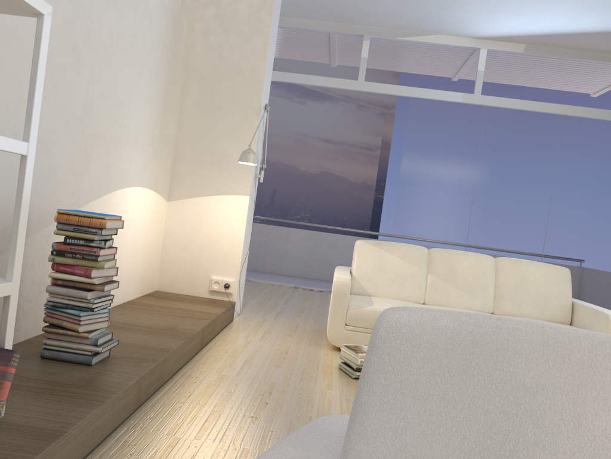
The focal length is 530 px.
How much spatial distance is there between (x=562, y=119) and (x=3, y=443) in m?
7.14

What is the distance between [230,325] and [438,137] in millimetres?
4092

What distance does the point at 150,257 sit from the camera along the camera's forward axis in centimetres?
437

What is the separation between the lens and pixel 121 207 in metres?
3.66

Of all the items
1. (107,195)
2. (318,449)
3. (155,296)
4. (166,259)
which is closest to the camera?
(318,449)

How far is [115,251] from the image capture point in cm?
261

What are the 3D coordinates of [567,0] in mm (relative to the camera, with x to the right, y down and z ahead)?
(2748, -2398, 5545)

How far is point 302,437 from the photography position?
952mm

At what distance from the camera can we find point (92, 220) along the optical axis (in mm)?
2419

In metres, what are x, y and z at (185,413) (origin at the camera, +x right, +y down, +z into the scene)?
(-0.55, 0.85, 2.44)

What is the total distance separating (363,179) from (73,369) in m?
11.9

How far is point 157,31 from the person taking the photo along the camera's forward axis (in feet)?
12.8

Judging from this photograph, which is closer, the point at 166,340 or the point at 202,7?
the point at 166,340

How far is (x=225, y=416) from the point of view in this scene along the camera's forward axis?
2.47 meters

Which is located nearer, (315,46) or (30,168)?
(30,168)

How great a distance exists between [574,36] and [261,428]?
20.5ft

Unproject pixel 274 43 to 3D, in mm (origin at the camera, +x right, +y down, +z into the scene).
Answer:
(-284, -1678, 4793)

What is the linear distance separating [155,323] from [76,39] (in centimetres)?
174

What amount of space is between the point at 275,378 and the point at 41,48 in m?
2.15

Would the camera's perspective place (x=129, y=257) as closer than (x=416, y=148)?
Yes

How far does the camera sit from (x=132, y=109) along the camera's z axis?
11.9 ft

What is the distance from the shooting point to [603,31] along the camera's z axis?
20.4 ft

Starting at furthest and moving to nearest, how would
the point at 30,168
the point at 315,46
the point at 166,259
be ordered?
the point at 315,46, the point at 166,259, the point at 30,168
